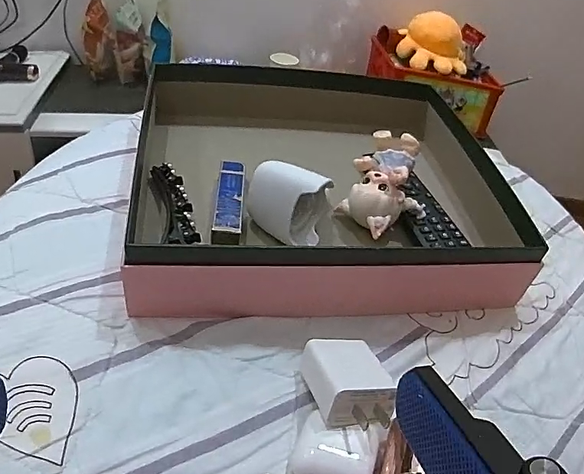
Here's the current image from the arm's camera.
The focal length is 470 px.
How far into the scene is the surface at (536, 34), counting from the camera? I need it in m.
1.251 m, roughly.
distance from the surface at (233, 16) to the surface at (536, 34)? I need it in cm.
That's roughly 94.7 cm.
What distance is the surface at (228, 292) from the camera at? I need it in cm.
27.0 cm, roughly.
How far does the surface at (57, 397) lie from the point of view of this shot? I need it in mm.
I'd say 221 mm.
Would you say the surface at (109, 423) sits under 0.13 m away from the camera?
no
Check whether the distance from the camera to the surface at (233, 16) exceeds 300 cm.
no
